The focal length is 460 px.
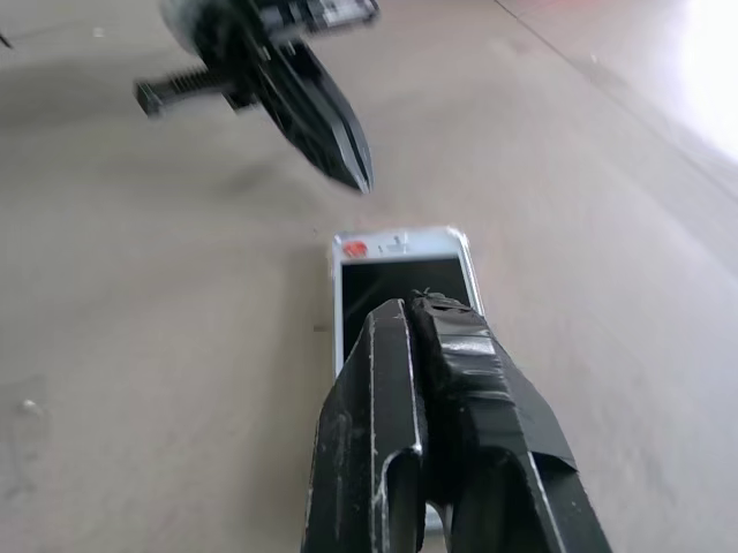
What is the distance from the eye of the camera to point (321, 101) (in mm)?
192

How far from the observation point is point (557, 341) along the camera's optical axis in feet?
0.588

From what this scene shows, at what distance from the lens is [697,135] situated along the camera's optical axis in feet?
0.840

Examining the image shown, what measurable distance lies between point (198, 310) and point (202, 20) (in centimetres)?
12.6

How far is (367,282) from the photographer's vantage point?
0.194 metres

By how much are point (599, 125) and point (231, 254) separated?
8.63 inches

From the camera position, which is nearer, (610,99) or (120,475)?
(120,475)

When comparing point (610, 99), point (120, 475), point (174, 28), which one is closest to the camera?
point (120, 475)

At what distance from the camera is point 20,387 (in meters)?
0.170

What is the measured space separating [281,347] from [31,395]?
0.095 m

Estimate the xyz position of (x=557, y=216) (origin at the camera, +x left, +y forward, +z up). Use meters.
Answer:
(-0.094, 0.219, 0.029)

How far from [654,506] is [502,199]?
141mm

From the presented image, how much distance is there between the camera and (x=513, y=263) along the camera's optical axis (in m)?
0.202

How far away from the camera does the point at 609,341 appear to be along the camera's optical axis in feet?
0.589

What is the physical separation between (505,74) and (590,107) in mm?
57

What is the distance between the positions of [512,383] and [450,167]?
19.0 centimetres

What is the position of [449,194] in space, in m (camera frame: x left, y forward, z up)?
(-0.043, 0.226, 0.041)

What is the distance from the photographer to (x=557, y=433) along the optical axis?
0.061 m

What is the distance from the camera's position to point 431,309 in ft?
0.263

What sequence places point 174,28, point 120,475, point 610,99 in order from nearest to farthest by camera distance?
1. point 120,475
2. point 174,28
3. point 610,99

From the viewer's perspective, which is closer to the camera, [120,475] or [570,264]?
[120,475]

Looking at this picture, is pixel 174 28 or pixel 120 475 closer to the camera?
pixel 120 475

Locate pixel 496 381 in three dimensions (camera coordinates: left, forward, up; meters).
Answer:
(-0.019, 0.063, -0.015)
